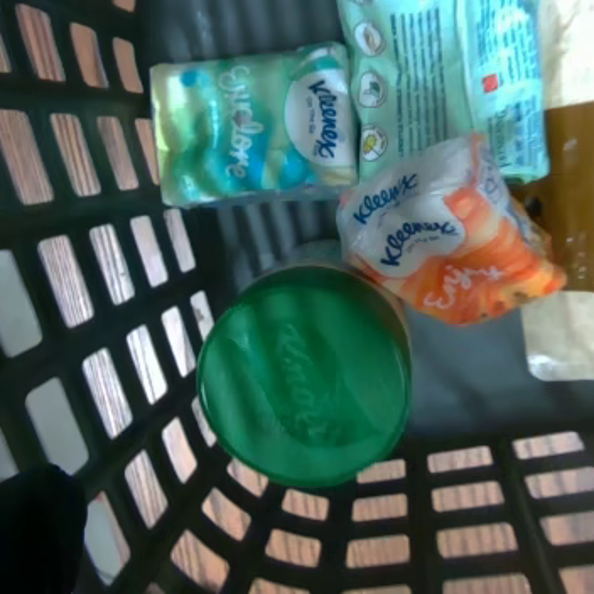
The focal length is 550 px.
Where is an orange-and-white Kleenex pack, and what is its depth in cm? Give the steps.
Position in the image: (442, 238)
Edges: (371, 277), (520, 206)
Span in the image = sqrt((520 - 371)^2 + (277 - 206)^2) = 165 px
Actual span: about 5.2 cm
Distance from the camera = focal length * actual span / span in the image = 550 * 5.2 / 165 = 17.3 cm
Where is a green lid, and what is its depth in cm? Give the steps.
Position in the image: (304, 368)
Edges: (303, 267), (303, 485)
Span in the image = 485 - 267 = 218 px
Actual span: about 6.9 cm
Distance from the camera = focal length * actual span / span in the image = 550 * 6.9 / 218 = 17.4 cm
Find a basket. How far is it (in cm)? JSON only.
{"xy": [19, 264], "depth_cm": 14.2}
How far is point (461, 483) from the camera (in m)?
0.22
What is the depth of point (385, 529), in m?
0.20
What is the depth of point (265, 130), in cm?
19.9
